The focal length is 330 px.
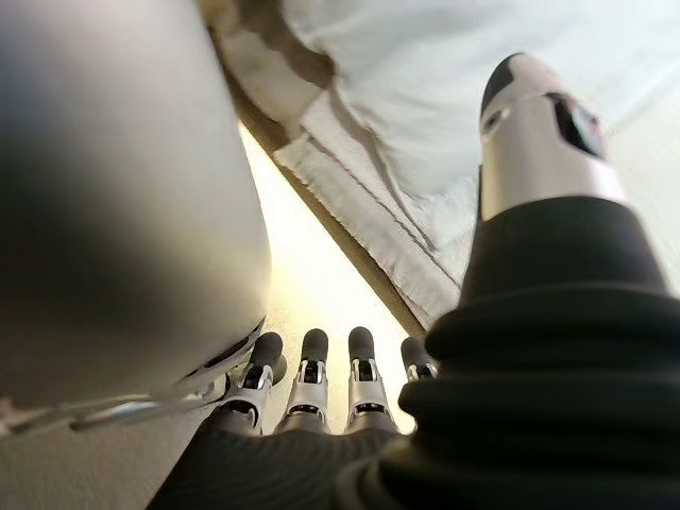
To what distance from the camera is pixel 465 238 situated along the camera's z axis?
1.309ft

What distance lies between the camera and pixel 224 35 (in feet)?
1.56

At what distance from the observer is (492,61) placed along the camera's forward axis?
324mm

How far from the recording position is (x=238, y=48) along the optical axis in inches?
18.53

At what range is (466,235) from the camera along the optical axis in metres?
0.40

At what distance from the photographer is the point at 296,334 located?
1.868 ft

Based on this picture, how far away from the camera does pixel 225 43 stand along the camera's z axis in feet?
1.57

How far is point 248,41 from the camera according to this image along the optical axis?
1.513ft
